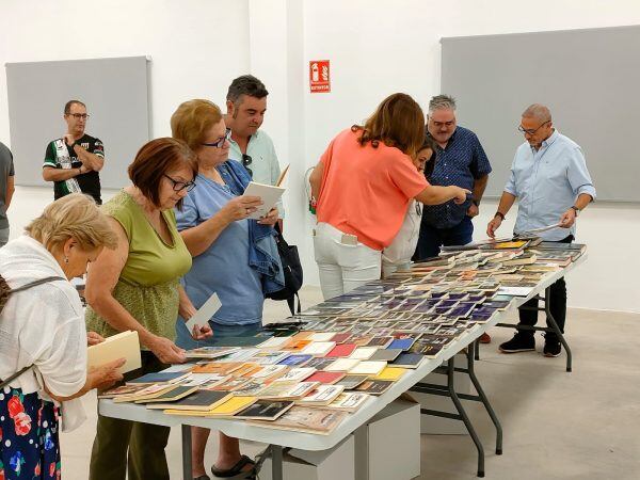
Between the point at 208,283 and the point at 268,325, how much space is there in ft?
0.89

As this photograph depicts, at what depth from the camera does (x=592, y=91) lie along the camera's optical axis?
580 cm

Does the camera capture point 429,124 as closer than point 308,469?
No

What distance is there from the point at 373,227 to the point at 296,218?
346 centimetres

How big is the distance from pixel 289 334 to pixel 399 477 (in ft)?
2.34

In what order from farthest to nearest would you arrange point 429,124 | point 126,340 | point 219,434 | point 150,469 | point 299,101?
point 299,101, point 429,124, point 219,434, point 150,469, point 126,340

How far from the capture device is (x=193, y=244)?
2.63 meters

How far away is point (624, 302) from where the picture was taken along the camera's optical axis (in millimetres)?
5914

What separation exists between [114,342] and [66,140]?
442cm

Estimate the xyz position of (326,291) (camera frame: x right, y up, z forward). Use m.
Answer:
(0.03, -0.25, 3.56)

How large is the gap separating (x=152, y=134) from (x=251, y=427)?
5.93 metres

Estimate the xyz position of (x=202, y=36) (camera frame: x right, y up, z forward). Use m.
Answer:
(-1.10, 1.90, 7.04)

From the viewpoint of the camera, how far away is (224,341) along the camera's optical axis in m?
2.54

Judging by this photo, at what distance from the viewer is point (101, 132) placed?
24.2 ft

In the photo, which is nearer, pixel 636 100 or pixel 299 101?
pixel 636 100

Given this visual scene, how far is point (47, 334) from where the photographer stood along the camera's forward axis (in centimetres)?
171

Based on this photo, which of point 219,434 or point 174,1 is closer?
point 219,434

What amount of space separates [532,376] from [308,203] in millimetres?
3066

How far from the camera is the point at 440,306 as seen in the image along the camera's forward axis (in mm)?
2957

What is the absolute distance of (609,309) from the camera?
596 centimetres

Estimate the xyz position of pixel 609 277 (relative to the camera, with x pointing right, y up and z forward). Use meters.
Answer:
(2.30, -0.30, 5.96)

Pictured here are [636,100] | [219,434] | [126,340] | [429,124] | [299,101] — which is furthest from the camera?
[299,101]

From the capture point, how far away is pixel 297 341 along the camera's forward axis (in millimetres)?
2492
